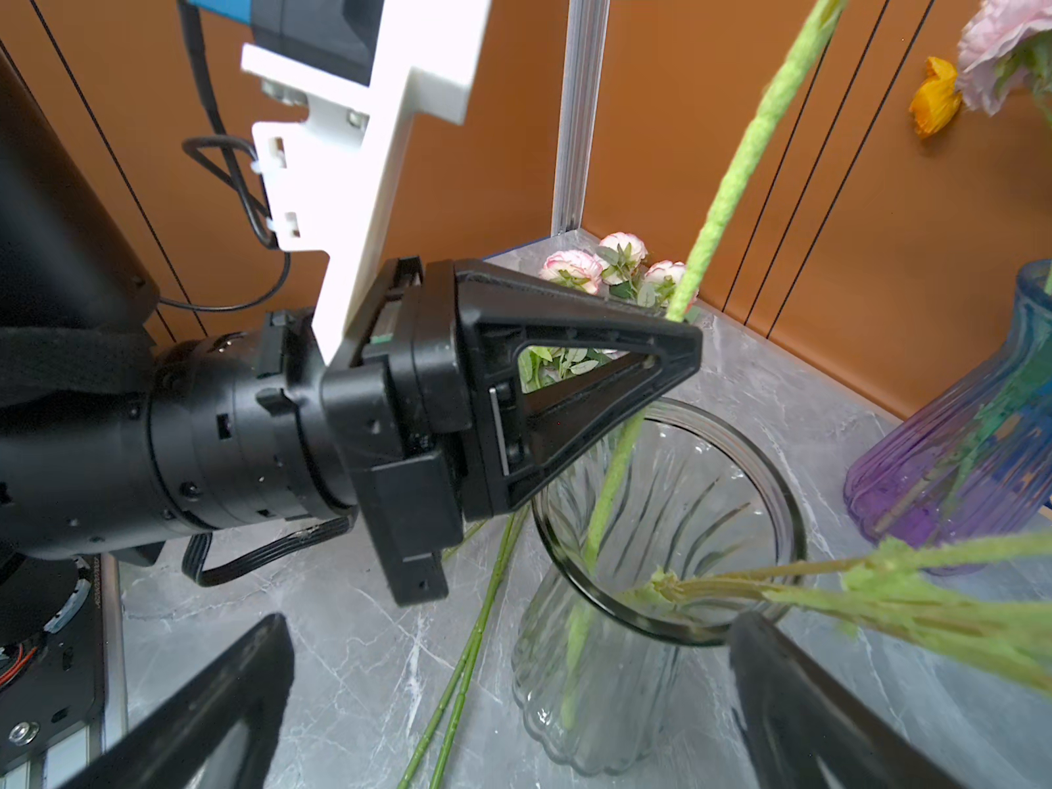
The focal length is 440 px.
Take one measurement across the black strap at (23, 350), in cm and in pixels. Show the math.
True size ≈ 1.2 cm
Edges: (21, 385), (25, 327)
Apparent size = √((25 − 21)² + (385 − 327)²) = 58 px
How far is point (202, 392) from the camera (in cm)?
11.9
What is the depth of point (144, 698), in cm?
29.8
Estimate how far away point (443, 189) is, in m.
0.691
